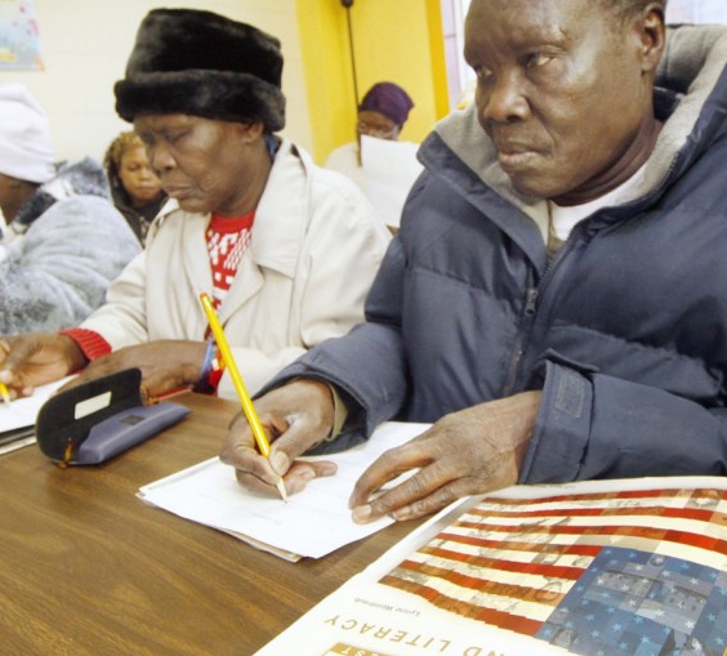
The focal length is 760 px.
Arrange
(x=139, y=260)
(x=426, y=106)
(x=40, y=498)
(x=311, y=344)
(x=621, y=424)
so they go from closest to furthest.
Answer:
(x=621, y=424), (x=40, y=498), (x=311, y=344), (x=139, y=260), (x=426, y=106)

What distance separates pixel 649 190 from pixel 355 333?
451 millimetres

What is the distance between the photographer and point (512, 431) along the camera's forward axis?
27.9 inches

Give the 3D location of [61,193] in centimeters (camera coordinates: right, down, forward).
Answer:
(-82, -37, 209)

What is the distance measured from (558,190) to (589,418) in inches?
13.6

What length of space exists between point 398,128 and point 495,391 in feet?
10.4

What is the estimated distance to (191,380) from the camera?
1345mm

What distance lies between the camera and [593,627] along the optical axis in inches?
17.3

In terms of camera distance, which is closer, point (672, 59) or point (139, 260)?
point (672, 59)

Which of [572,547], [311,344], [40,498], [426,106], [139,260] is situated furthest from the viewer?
[426,106]

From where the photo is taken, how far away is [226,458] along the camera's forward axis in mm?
807

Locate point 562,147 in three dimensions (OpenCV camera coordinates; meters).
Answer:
(0.24, -0.21, 0.91)

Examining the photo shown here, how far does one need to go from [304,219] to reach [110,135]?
174 cm

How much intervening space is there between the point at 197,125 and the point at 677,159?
985mm

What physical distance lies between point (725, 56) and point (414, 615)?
74 cm

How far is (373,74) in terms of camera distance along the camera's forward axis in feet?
13.9

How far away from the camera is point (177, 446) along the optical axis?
96cm

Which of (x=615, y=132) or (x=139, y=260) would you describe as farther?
(x=139, y=260)

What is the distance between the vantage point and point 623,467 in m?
0.70

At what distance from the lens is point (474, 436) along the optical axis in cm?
70

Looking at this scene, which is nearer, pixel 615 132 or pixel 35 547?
pixel 35 547

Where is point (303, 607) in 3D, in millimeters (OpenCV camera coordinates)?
(-44, 206, 556)

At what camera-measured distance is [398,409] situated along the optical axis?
1.05 m
